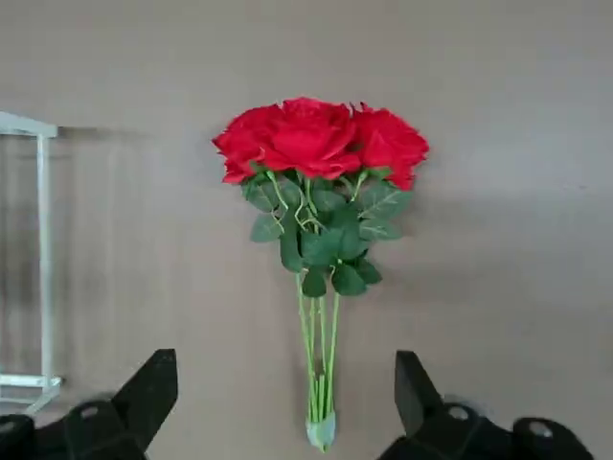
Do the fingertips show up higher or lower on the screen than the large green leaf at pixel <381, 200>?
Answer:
lower
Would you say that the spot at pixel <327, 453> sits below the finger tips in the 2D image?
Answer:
yes
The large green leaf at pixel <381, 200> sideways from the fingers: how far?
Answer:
right by 3.1 inches
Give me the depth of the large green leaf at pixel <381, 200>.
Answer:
14.9 inches
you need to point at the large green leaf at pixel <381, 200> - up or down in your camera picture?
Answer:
up
